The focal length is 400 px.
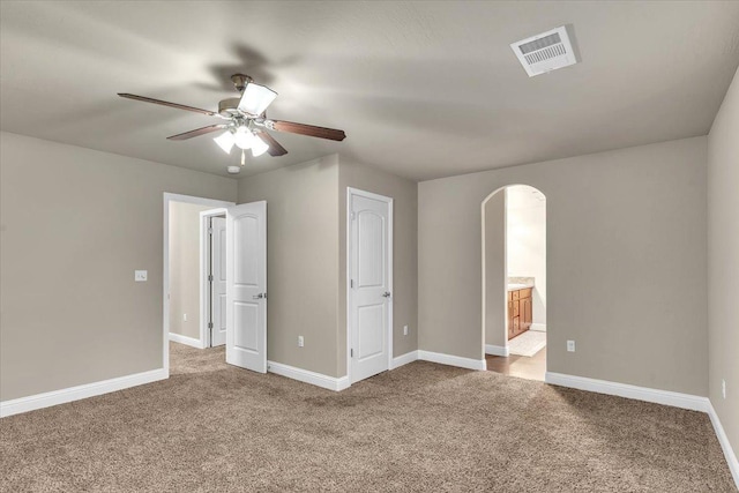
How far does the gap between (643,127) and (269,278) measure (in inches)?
155

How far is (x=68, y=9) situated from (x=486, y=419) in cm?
364

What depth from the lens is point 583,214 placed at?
13.4 ft

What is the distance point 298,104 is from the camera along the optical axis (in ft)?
9.09

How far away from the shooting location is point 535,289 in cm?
780

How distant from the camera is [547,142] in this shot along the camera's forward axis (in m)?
3.65

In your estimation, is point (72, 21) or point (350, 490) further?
point (350, 490)

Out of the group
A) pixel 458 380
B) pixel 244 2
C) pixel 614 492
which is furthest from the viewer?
pixel 458 380

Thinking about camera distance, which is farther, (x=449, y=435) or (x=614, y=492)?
(x=449, y=435)

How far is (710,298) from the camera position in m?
3.32

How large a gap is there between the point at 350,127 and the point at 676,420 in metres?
3.51

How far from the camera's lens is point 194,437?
2.97m

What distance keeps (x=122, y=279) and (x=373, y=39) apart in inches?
142

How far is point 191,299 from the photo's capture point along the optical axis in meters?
6.27

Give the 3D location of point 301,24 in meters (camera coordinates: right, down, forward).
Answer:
(-0.31, -1.02, 1.85)

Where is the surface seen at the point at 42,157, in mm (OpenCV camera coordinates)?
(-2919, -793, 3607)

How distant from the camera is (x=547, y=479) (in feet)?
7.85

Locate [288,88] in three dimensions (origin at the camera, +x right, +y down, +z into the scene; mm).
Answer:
(-506, -984, 2516)

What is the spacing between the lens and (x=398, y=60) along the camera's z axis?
2186 millimetres

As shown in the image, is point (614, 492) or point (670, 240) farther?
point (670, 240)

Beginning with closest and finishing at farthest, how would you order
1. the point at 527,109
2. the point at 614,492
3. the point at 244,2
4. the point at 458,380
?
the point at 244,2, the point at 614,492, the point at 527,109, the point at 458,380

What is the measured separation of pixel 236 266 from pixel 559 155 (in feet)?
12.7

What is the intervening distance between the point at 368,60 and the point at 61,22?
1.44m
